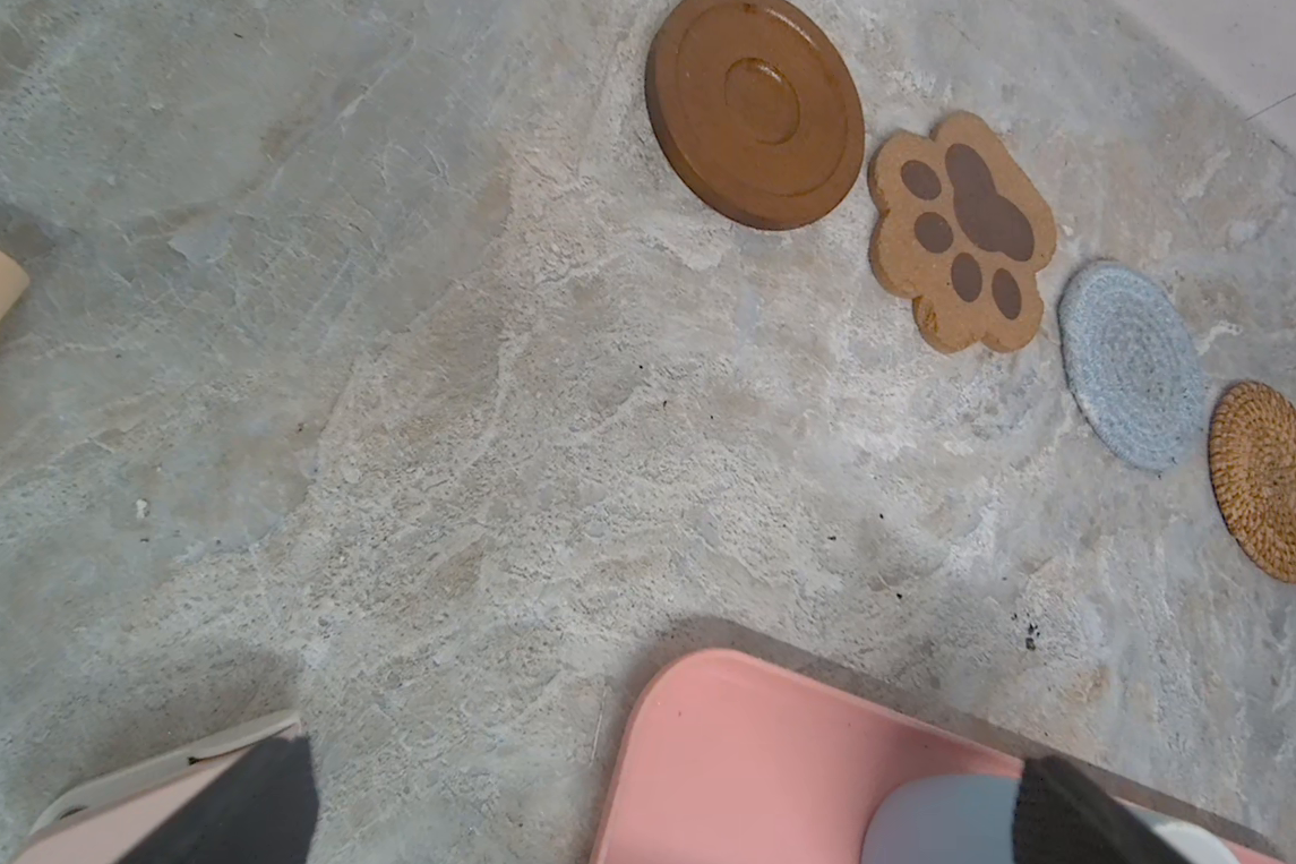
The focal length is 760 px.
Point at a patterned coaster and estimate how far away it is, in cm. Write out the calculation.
Position in the image: (1136, 379)
Opposite edges: (1081, 269), (1181, 456)
Size in pixels = √((1181 - 1081)² + (456 - 269)²) = 212 px
Real size ≈ 10.8 cm
Distance = focal length × real size / size in pixels = 760 × 10.8 / 212 = 38.7 cm
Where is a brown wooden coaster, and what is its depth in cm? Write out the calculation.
Position in the image: (752, 96)
Opposite edges: (665, 19), (842, 196)
Size in pixels = √((842 - 665)² + (196 - 19)²) = 250 px
Real size ≈ 10.8 cm
Distance = focal length × real size / size in pixels = 760 × 10.8 / 250 = 32.8 cm
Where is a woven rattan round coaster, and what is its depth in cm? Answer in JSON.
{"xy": [1264, 455], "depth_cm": 44.6}
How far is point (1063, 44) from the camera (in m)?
0.468
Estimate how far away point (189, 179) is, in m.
0.247
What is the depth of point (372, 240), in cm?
26.7
